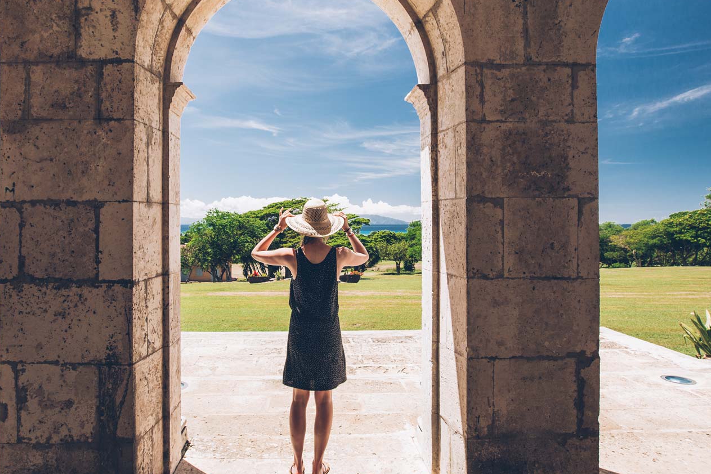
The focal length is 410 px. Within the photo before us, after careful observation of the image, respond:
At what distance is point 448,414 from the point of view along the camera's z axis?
10.1ft

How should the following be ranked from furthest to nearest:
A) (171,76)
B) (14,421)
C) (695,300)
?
(695,300) → (171,76) → (14,421)

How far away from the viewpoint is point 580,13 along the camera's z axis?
9.95 ft

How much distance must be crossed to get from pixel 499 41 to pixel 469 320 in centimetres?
189

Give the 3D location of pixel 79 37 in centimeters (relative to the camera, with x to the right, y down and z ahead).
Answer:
(-185, -134, 250)

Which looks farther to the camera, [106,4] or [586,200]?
[586,200]

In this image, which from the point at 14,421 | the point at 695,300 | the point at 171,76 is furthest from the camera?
the point at 695,300

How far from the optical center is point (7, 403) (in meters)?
2.42

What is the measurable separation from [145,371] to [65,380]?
0.50 meters

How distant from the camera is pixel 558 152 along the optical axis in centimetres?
301

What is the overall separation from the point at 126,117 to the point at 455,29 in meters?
2.31

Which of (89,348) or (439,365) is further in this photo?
(439,365)

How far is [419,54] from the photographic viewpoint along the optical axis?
346 cm

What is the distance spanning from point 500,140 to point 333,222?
4.09 ft

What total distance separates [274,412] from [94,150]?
2961mm

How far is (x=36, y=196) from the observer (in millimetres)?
2458

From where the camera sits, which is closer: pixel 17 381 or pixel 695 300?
pixel 17 381

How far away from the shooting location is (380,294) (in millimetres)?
16525

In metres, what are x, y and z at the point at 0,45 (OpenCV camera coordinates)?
(-2.36, -1.27, 2.41)

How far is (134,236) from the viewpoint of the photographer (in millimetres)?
2555

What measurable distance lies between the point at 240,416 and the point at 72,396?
5.82 feet

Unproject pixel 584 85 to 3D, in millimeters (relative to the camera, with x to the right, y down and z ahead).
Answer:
(1498, -1022, 3042)

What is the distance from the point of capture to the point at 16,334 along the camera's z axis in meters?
2.44
